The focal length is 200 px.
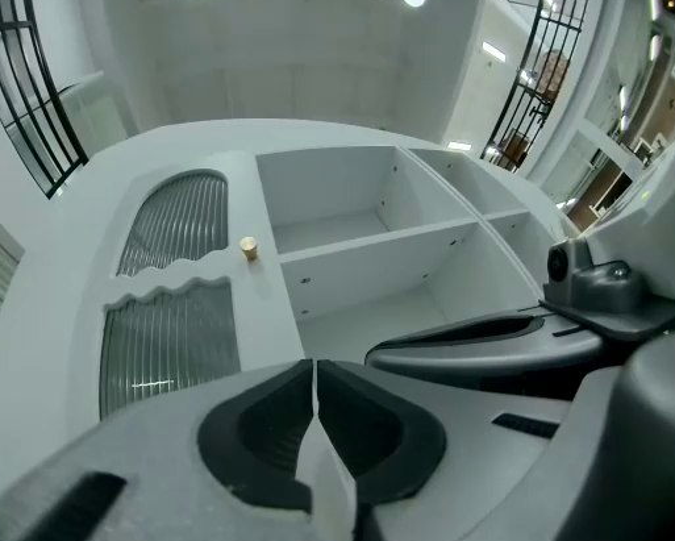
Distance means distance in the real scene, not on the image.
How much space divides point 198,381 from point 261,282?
12.0 cm

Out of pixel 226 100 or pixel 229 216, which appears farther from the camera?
pixel 226 100

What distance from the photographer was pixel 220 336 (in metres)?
0.173

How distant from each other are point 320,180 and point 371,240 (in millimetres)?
323

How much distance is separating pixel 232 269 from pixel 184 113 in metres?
4.323

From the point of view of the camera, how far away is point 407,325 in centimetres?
47.2

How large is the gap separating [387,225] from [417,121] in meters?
4.608

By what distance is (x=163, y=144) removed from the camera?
0.964 metres

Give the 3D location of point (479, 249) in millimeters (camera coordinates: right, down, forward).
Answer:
(290, -41, 364)

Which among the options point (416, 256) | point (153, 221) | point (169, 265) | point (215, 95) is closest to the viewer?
point (169, 265)

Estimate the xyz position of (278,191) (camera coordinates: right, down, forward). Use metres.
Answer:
(-0.155, -0.211, 0.490)

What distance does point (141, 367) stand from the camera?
138mm

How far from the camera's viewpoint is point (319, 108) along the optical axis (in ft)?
10.489

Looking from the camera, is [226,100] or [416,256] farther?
[226,100]

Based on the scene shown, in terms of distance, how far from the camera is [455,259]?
0.429 meters

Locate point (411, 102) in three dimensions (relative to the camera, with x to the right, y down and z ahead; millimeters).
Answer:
(1666, -3571, 3390)

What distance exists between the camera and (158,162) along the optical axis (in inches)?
31.37

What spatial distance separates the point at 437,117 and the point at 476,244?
4.669 m

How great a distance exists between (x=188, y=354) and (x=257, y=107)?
166.36 inches

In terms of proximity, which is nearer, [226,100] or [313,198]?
[313,198]

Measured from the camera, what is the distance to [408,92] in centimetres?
326.1

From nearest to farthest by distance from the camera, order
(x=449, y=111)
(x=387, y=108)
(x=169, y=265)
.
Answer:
(x=169, y=265)
(x=449, y=111)
(x=387, y=108)

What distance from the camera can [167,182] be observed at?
0.970ft
